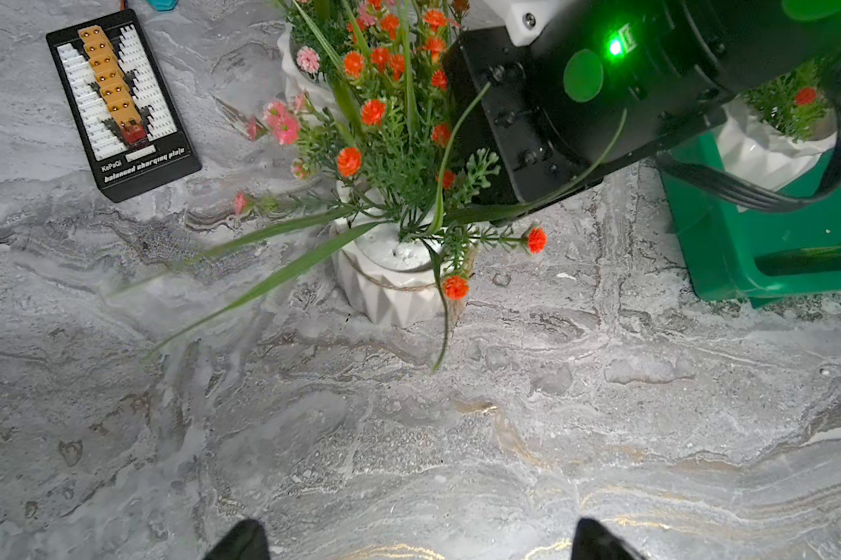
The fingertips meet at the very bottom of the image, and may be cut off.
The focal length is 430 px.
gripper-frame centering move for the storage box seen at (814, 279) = 25 centimetres to the right / 2 centimetres down.
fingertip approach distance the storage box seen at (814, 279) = 19 centimetres.
